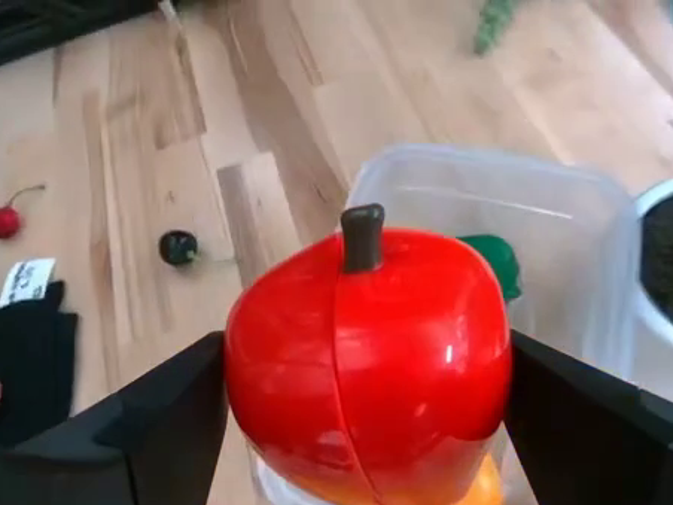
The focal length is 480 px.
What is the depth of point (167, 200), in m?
0.355
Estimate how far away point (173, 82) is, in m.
0.412
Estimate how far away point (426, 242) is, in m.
0.095
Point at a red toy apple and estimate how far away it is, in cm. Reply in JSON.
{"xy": [370, 347], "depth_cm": 8.0}
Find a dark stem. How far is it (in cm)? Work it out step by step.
Position in the image: (364, 218)
Edge pixels: (362, 206), (362, 271)
Span in the image = 271 − 206 = 65 px
True span ≈ 1.2 cm
Distance = focal length × true span / span in the image = 480 × 1.2 / 65 = 8.9 cm
